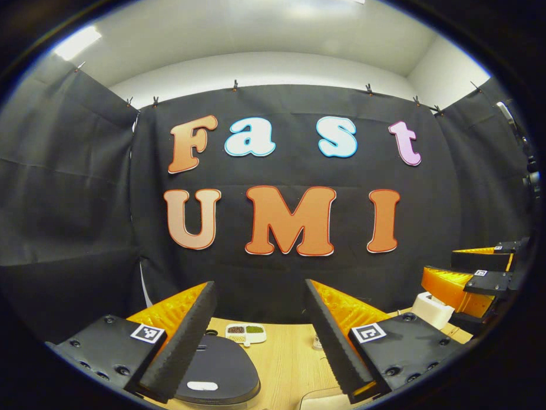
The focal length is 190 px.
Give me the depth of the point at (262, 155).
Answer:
80.2 centimeters
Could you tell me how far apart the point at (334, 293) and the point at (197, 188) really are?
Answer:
84.2 centimeters
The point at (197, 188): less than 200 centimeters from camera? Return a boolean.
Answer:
true
